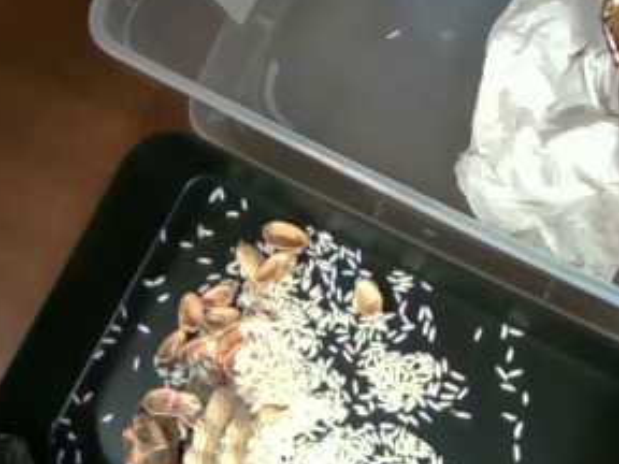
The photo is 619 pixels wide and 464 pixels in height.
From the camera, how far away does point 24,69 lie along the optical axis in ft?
1.41

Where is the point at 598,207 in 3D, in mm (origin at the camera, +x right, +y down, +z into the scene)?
(120, -10, 278)

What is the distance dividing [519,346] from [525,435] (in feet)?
0.12

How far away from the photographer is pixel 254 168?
0.35 m

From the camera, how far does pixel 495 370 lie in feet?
0.96

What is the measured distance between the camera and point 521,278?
291 mm

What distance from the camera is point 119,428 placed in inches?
13.74

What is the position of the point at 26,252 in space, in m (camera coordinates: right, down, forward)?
(-0.153, 0.011, 0.399)

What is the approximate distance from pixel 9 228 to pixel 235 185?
5.54 inches

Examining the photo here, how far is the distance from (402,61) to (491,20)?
0.05 metres

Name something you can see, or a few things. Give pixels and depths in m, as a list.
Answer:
- crumpled white napkin [553, 157]: 0.277 m
- shallow black tray [572, 437]: 0.276 m
- beige food scraps [271, 437]: 0.319 m

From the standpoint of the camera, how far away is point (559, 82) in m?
0.28

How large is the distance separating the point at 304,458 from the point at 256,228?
0.362ft

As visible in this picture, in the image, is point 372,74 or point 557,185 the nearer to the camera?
point 557,185

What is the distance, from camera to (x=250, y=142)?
1.161ft

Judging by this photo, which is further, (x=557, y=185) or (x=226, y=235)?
(x=226, y=235)

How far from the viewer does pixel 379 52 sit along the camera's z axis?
13.47 inches

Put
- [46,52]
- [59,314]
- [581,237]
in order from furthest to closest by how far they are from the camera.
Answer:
1. [46,52]
2. [59,314]
3. [581,237]
